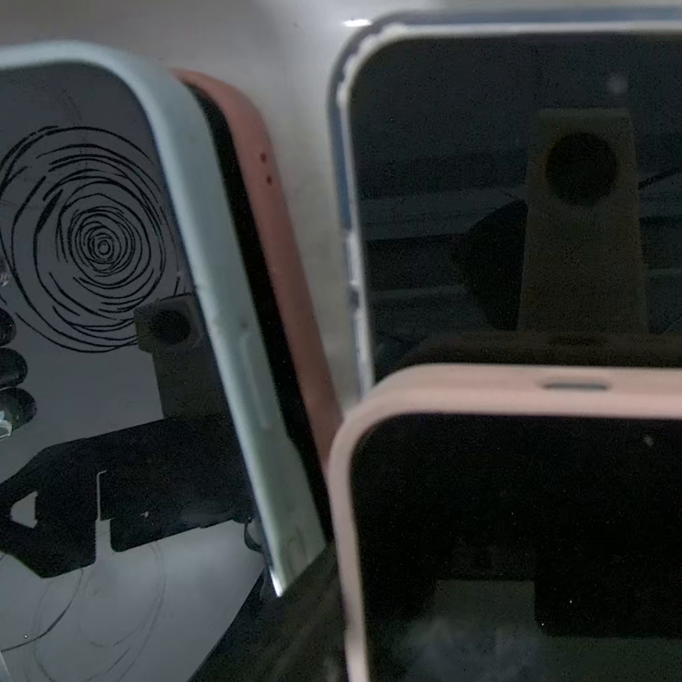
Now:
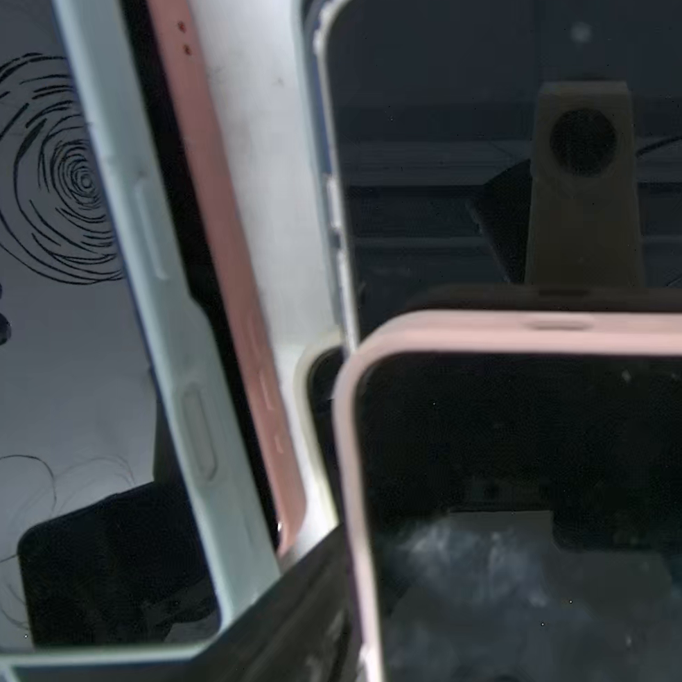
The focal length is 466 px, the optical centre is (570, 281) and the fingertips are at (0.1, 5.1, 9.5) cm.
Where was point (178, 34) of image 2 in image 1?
[260, 165]
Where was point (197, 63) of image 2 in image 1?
[276, 188]
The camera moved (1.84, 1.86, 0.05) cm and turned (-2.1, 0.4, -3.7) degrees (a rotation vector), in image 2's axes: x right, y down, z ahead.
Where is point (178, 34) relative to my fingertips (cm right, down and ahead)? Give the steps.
Same point in image 1: (260, 165)
Lens distortion: small, but non-square pixels can throw off triangulation
Depth ≈ 10.3 cm
Right of the camera ≈ -8.7 cm
Down from the camera ≈ -5.1 cm
Offset = (right, down, depth) - fingertips = (-8.7, -5.1, 10.3) - (0.1, 5.1, 9.5) = (-8.8, -10.2, 0.8) cm
If I closed now, would that point be between the fingertips? no
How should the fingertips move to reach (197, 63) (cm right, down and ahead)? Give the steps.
Same point in image 1: (276, 188)
Lens distortion: small, but non-square pixels can throw off triangulation
Depth ≈ 10.7 cm
Right of the camera ≈ -8.6 cm
Down from the camera ≈ -4.7 cm
Offset = (right, down, depth) - fingertips = (-8.6, -4.7, 10.7) - (0.1, 5.1, 9.5) = (-8.7, -9.8, 1.2) cm
If I closed now, would that point be between the fingertips? no
